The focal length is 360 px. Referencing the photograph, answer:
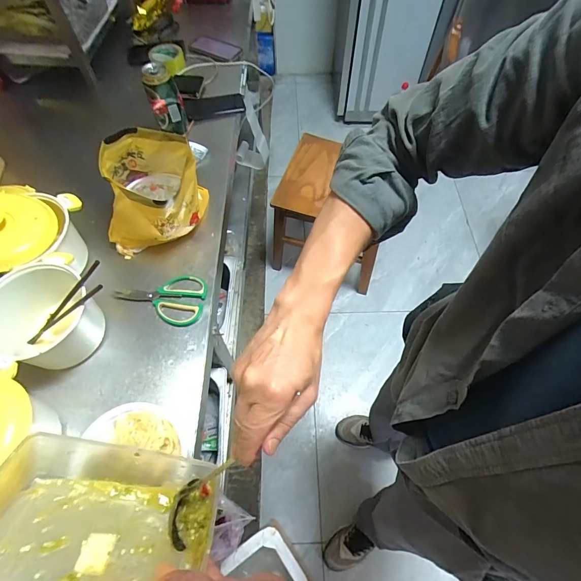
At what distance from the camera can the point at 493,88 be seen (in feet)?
0.88

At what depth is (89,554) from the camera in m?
0.39

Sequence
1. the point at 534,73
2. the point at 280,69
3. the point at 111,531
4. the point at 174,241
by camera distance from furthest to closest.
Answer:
the point at 280,69
the point at 174,241
the point at 111,531
the point at 534,73

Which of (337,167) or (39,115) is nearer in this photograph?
(337,167)

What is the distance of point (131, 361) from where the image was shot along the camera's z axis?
26.29 inches

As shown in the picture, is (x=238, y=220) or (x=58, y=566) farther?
(x=238, y=220)

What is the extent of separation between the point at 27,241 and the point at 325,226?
60.3cm

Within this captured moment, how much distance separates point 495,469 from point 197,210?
68.7 centimetres

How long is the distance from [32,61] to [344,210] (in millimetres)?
1313

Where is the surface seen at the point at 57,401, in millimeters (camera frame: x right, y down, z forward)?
(-408, 194, 628)

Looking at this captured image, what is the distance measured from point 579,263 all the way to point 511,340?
71 mm

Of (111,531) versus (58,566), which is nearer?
(58,566)

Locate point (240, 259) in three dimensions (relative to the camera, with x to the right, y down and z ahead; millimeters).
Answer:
(-164, -102, 1190)

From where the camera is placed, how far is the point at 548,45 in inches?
9.27

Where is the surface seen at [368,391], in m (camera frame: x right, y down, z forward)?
(0.304, 0.396, 1.405)

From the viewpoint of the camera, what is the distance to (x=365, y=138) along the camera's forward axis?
1.185ft

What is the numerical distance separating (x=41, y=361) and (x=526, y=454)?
27.92 inches

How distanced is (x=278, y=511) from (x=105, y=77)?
1.51 m

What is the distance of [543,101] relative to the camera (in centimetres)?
24.0

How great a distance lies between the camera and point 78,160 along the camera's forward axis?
1.34 metres

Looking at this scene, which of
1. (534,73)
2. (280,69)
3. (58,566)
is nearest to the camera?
(534,73)

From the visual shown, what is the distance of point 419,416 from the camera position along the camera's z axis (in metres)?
0.38

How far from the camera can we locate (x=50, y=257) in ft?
2.07
